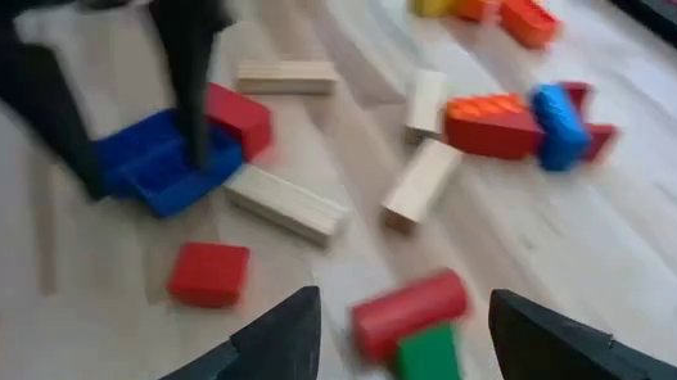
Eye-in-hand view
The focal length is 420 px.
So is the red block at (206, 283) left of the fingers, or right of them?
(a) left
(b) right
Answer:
(a) left
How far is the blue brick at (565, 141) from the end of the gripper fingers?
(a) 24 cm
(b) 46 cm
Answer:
(a) 24 cm
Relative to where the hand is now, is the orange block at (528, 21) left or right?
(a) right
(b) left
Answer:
(a) right
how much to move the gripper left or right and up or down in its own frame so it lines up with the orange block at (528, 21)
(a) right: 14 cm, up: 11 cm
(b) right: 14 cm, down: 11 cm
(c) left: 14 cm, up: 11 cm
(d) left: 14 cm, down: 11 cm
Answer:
(a) right: 14 cm, up: 11 cm
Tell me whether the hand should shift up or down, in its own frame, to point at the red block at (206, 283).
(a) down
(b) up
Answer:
(a) down
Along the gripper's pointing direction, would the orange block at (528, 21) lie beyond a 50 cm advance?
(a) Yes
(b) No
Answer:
(b) No
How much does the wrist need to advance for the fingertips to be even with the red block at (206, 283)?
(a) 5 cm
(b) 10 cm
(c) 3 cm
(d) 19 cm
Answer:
(b) 10 cm
